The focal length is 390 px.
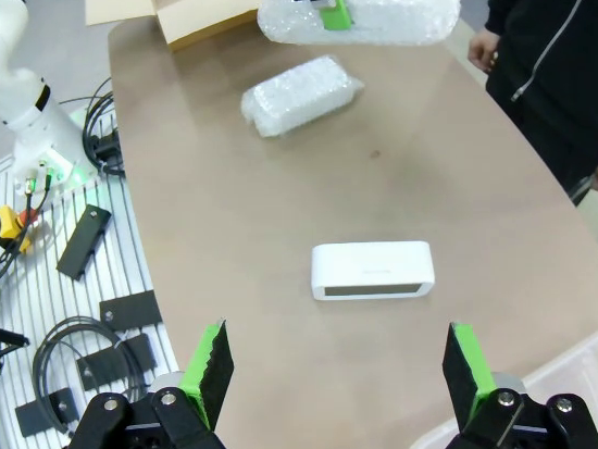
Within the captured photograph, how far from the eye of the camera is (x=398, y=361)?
0.43 m

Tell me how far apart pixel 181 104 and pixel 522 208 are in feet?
1.86

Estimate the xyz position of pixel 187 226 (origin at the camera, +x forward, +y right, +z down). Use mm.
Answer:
(534, -155, 3)

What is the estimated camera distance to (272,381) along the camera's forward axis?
1.439ft

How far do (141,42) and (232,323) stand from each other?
618mm

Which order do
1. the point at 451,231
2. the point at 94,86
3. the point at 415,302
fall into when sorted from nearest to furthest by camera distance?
the point at 415,302, the point at 451,231, the point at 94,86

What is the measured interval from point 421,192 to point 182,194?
341mm

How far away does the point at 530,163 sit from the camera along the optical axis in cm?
53.2

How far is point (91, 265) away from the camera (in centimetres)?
68.3

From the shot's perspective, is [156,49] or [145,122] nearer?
[145,122]

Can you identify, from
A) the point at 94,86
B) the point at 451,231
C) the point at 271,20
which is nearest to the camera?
the point at 271,20

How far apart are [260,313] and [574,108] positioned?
23.76 inches

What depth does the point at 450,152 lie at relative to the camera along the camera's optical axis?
550mm

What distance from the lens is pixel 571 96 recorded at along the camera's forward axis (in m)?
0.53

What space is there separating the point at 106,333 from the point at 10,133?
79.29 inches

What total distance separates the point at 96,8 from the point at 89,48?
76.22 inches

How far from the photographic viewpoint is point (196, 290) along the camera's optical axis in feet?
1.62

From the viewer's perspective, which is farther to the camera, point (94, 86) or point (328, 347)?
point (94, 86)

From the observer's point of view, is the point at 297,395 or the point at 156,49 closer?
the point at 297,395

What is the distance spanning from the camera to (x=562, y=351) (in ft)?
1.35

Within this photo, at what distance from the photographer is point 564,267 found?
459mm

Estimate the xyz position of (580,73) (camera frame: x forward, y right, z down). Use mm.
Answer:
(489, 453, -245)

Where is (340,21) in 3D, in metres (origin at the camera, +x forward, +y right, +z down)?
(0.290, 0.033, -0.165)
